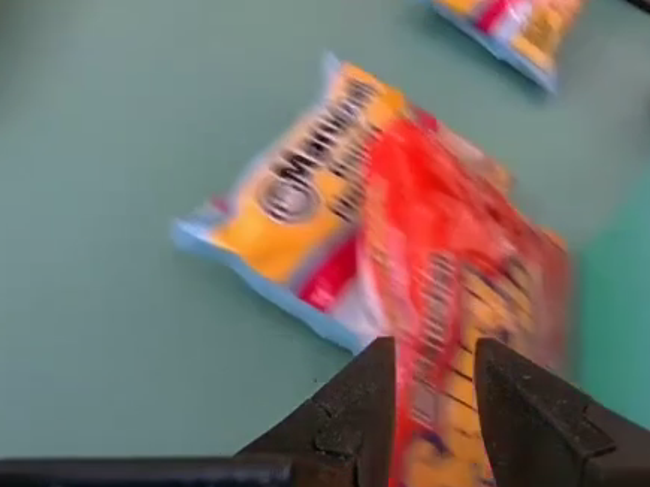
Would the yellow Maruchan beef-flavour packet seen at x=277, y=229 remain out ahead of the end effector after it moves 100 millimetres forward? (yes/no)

No.

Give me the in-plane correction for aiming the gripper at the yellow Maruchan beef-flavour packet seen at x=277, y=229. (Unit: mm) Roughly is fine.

Left: 53 millimetres, up: 10 millimetres.

